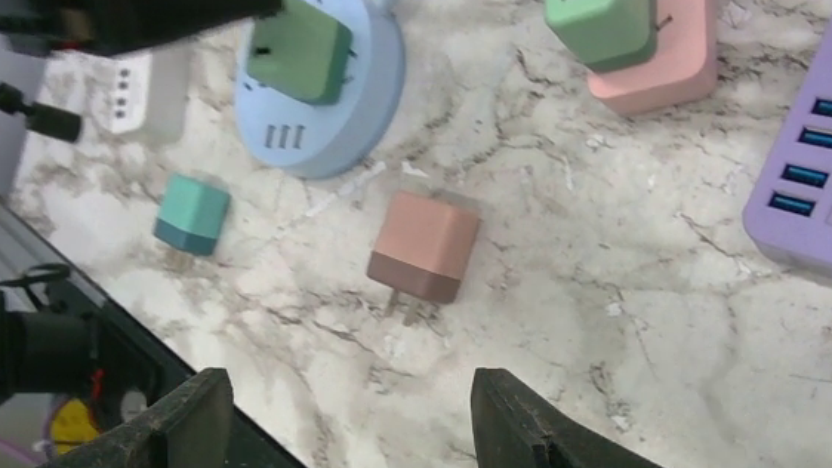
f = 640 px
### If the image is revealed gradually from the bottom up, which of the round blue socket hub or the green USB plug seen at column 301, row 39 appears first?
the round blue socket hub

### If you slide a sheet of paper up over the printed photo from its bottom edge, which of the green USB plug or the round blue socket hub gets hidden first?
the round blue socket hub

